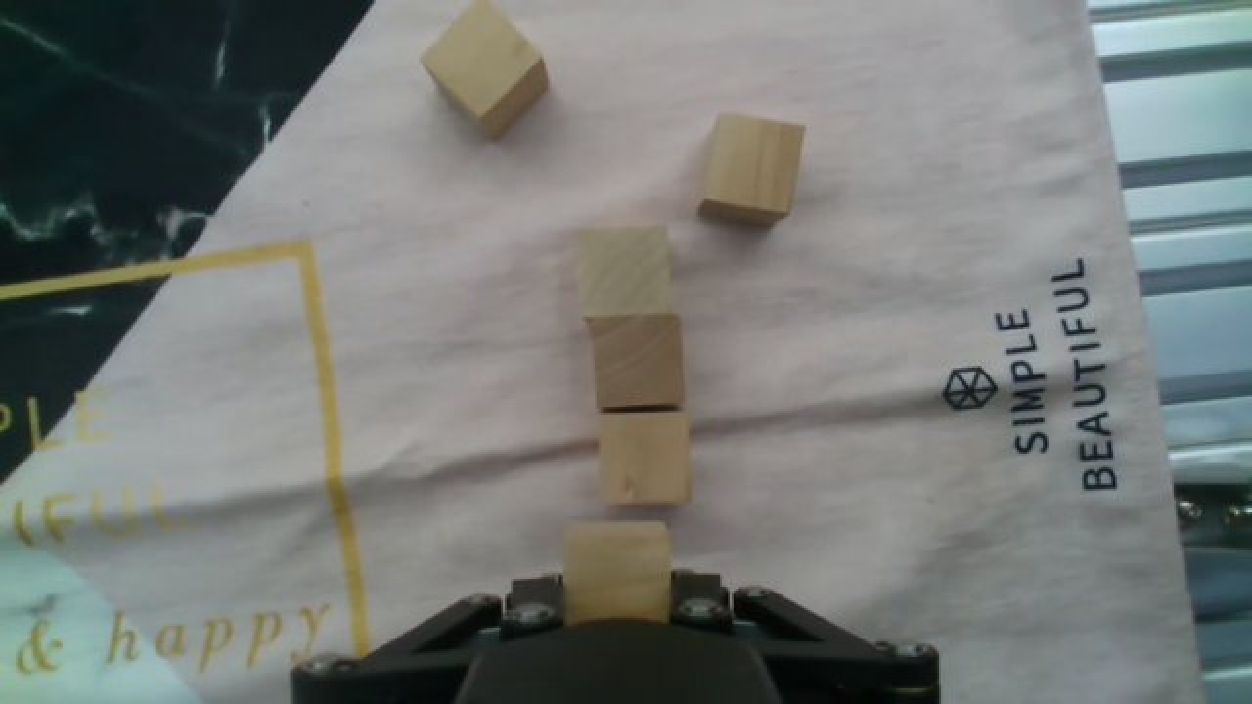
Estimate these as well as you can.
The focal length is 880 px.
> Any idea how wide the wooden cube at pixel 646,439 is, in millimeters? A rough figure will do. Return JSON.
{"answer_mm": 29}
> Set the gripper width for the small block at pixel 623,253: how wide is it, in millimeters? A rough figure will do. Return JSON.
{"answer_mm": 30}
